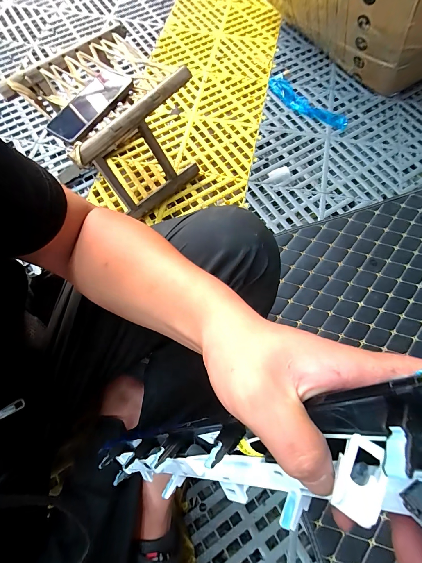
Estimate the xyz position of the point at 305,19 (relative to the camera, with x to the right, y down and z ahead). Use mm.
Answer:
(303, -836, 849)

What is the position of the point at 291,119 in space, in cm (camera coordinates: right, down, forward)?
(24.3, -48.8, 80.2)

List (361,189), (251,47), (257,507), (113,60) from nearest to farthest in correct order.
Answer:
(257,507) → (113,60) → (361,189) → (251,47)

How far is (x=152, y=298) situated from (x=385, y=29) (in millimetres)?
886

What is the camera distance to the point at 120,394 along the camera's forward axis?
17.37 inches

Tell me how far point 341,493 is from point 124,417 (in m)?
0.378

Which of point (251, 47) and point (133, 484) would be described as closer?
point (133, 484)

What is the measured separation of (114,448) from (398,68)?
3.522ft

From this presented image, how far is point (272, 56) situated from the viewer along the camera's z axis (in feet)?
2.944

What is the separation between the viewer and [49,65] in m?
0.503

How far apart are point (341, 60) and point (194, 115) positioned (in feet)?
1.634

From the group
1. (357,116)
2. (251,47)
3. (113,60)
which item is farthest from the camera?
(251,47)

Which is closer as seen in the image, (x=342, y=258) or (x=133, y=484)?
(x=133, y=484)

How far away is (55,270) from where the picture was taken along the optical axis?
0.987ft

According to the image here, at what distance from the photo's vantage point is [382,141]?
0.772 m

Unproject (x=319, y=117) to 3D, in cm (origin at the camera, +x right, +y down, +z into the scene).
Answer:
(32.8, -49.5, 80.3)

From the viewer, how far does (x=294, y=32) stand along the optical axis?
0.947 meters

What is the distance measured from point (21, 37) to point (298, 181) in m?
1.117

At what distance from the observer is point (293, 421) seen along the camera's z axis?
0.124 m

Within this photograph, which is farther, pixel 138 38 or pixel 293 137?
pixel 138 38

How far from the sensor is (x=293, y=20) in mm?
917

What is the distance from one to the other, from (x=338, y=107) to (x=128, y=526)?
1114 mm

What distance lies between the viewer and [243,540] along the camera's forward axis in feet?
1.483
